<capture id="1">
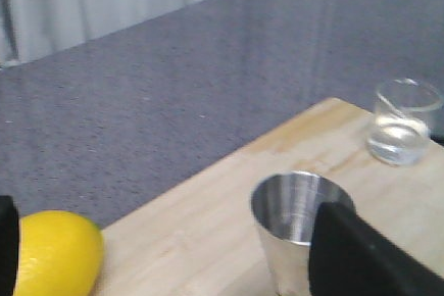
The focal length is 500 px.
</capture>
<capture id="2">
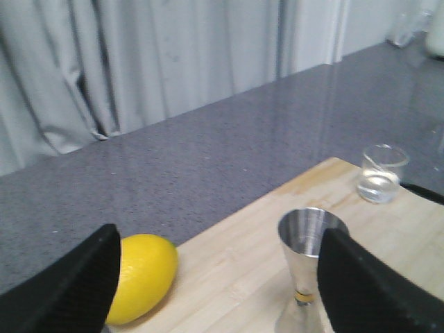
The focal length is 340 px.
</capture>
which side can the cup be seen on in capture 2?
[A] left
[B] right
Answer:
B
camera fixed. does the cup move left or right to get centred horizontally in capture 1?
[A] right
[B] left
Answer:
B
